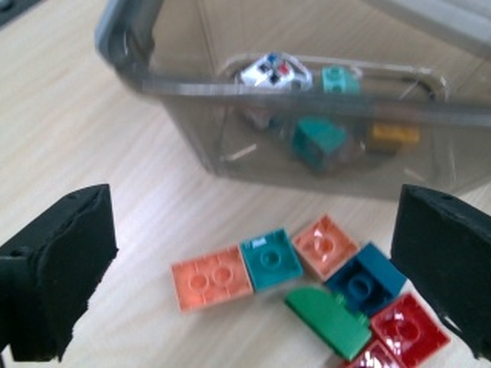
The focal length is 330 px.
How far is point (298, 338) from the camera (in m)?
0.21
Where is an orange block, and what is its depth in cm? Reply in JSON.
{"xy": [210, 276], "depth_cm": 21.7}
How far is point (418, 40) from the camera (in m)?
0.30
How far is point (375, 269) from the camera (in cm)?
20.0
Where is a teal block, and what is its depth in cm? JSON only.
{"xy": [272, 261], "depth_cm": 22.1}
